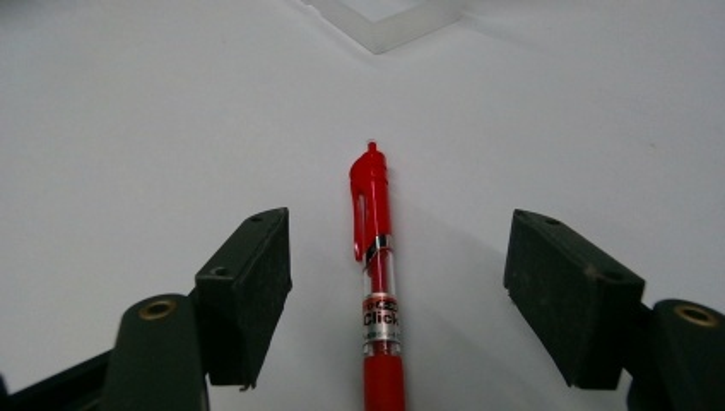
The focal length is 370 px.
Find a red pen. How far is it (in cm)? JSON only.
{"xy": [368, 172], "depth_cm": 15.5}
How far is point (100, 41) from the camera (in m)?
0.272
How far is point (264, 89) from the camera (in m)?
0.215
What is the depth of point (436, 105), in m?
0.192
